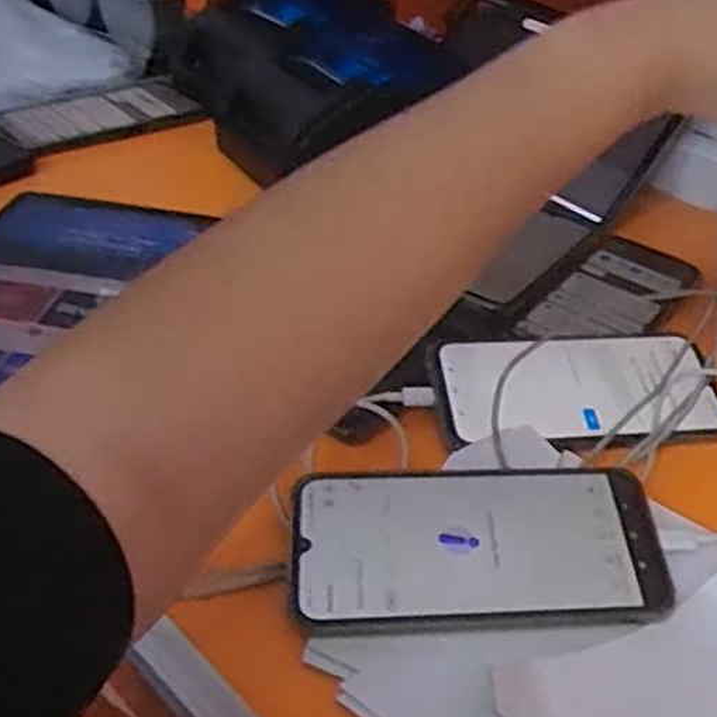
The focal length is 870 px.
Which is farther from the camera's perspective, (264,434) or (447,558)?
(447,558)

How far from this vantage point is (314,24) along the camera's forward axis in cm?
75.6

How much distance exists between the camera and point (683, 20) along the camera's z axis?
289 millimetres

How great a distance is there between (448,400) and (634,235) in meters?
0.266

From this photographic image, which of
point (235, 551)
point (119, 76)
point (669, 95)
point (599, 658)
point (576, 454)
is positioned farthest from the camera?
point (119, 76)

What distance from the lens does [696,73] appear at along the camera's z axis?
0.947ft

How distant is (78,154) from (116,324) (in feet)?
1.479

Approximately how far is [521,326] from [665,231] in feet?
0.635

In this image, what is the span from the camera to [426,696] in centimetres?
34.6

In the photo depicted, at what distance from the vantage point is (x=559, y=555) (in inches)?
15.40

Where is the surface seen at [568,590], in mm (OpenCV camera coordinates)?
(93, 102, 381)

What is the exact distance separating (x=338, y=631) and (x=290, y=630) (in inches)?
0.79

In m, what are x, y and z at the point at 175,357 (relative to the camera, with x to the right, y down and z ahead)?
(-0.051, -0.001, 0.253)

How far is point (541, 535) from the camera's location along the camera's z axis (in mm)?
397

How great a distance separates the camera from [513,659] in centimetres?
35.3

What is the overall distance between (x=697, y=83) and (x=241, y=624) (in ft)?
0.912

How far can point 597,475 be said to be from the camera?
425 mm

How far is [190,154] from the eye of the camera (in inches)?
27.83

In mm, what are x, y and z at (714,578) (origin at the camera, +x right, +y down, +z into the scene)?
(163, 101, 389)

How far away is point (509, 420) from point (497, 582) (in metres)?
0.106

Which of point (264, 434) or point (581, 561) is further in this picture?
point (581, 561)

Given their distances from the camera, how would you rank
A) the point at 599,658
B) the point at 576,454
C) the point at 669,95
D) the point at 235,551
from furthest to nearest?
1. the point at 576,454
2. the point at 235,551
3. the point at 599,658
4. the point at 669,95
